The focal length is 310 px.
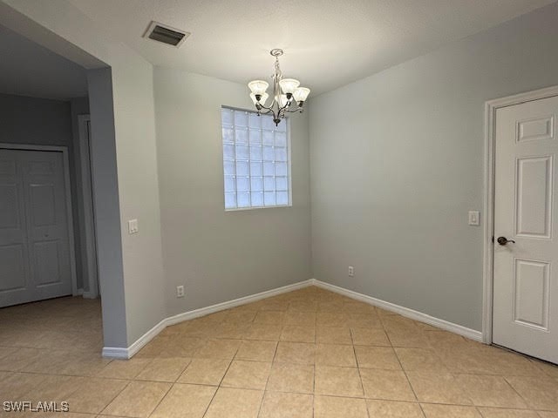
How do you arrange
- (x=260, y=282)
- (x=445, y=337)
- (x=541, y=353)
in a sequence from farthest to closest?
(x=260, y=282), (x=445, y=337), (x=541, y=353)

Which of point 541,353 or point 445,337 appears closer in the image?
point 541,353

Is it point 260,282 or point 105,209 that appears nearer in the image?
point 105,209

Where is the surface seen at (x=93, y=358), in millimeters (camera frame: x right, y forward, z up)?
(-1531, 2549, -1235)

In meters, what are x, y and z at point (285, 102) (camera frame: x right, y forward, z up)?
(0.06, 2.78, 0.96)

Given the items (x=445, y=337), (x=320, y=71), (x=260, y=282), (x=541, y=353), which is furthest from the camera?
(x=260, y=282)

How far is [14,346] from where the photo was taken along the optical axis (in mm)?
2791

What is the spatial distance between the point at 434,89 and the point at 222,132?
2.21 metres

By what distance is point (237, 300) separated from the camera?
12.1 ft

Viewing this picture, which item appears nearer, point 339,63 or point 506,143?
point 506,143

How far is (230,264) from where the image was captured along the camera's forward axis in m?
3.62

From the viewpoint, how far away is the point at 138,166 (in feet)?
8.94

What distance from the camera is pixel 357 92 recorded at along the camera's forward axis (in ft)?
11.8

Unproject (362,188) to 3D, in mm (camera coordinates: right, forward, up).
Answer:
(977, 3621, 240)

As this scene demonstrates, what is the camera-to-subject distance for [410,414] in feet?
6.02

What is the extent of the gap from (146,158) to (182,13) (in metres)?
1.26

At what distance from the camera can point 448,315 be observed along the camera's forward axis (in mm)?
2891

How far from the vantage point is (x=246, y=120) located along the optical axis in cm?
380

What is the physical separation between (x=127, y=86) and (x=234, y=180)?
1497 millimetres

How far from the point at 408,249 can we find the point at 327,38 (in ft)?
7.09

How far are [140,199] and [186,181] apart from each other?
58cm

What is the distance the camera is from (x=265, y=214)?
390 centimetres

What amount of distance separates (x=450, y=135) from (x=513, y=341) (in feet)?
5.89
